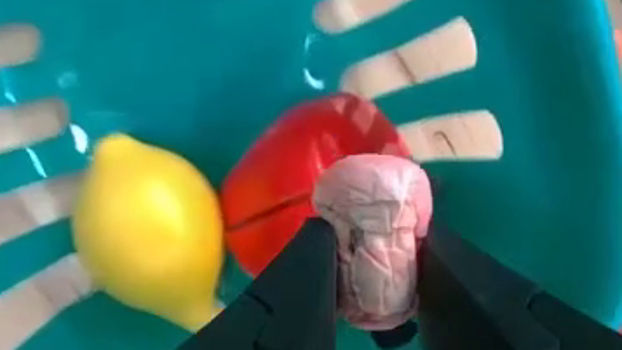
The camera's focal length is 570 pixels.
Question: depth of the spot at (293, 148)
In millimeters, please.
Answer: 167 mm

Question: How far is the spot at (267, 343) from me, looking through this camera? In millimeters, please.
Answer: 64 mm

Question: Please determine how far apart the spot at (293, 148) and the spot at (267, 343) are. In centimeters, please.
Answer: 10.7 cm

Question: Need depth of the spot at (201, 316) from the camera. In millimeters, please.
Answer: 184 mm

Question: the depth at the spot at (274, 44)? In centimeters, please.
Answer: 20.2 cm

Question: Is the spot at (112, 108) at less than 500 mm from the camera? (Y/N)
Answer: Y

